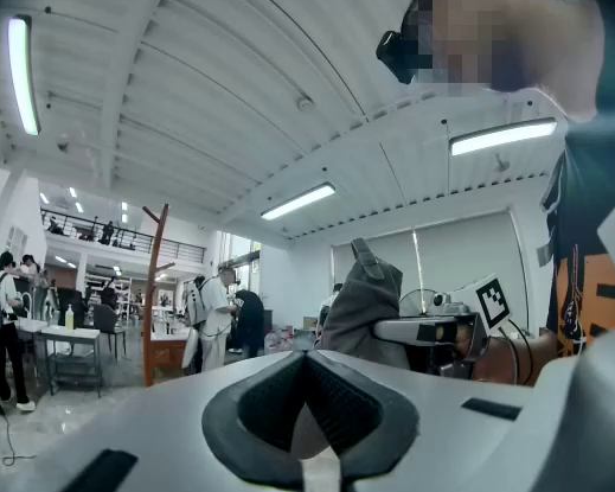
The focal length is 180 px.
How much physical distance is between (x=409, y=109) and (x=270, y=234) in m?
3.48

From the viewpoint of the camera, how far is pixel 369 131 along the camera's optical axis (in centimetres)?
157.1

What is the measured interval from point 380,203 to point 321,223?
128.3 centimetres

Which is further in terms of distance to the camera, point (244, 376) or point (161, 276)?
point (161, 276)

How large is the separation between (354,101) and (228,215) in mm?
2491

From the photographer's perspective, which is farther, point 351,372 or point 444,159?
point 444,159

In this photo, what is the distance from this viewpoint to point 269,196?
2672mm

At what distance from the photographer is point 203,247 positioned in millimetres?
5274

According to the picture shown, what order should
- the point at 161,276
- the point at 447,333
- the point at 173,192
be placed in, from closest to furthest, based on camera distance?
the point at 447,333, the point at 173,192, the point at 161,276

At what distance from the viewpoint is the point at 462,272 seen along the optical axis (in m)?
2.44

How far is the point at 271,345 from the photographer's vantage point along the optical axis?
10.822 ft

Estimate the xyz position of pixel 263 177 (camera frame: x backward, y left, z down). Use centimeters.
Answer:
(-228.9, 57.7, -92.3)

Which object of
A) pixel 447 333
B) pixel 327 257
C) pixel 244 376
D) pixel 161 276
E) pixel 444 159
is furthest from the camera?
pixel 161 276

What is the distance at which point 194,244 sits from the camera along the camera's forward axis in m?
5.09

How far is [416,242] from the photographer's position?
9.762ft

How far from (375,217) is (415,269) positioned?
48.35 inches

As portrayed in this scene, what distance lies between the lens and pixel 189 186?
7.588ft

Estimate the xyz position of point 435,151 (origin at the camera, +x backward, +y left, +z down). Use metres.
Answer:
(-1.739, -1.489, -1.135)

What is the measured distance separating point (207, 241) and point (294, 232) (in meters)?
3.17

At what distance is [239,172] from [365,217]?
95.61 inches

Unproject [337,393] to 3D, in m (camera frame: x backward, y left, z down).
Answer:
(-0.068, -0.014, 0.069)

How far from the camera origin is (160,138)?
56.72 inches

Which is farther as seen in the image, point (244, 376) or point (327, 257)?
point (327, 257)
